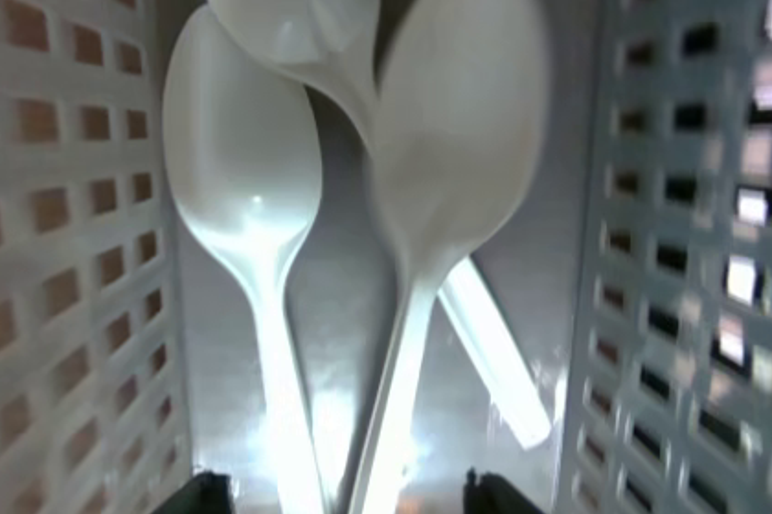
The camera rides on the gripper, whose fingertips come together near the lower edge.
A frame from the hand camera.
Input: How far left/right must the TCP travel to sit in line with the white spoon @ (296,10) (centimetres)?
Output: left 0.9 cm
Input: How far past the fingertips, in the pointing direction, is the white spoon @ (296,10) (centimetres)?
Output: ~8.1 cm
Input: Is the white spoon @ (296,10) higher or lower than the gripper's aim point in the wrist camera, and by what distance (centimetres)?
Output: up 7.1 cm
